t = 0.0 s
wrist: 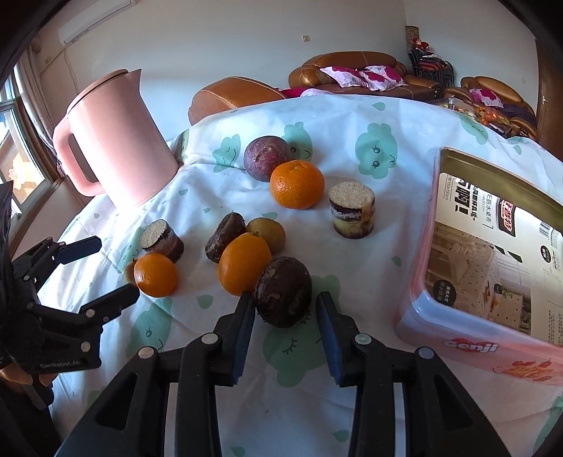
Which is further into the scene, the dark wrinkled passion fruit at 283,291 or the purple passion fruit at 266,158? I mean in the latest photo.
The purple passion fruit sits farther back.
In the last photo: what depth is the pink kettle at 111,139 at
205 mm from the camera.
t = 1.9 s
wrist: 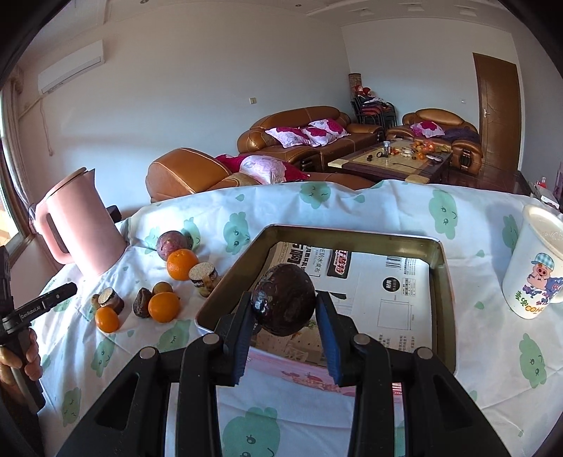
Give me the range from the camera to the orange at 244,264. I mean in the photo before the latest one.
I'd estimate 125 mm.
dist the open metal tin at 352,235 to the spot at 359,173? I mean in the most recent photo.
Looks like 1376 mm.
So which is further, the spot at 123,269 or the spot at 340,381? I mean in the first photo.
I think the spot at 123,269.
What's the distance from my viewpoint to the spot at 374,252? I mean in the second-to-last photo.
141 mm from the camera.
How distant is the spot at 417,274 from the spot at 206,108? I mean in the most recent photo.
2673 mm
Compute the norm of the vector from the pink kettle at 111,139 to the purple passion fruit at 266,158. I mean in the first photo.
Close to 237 mm.
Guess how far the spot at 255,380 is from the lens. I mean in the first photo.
About 103 mm from the camera.
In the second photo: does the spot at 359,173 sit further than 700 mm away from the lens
yes
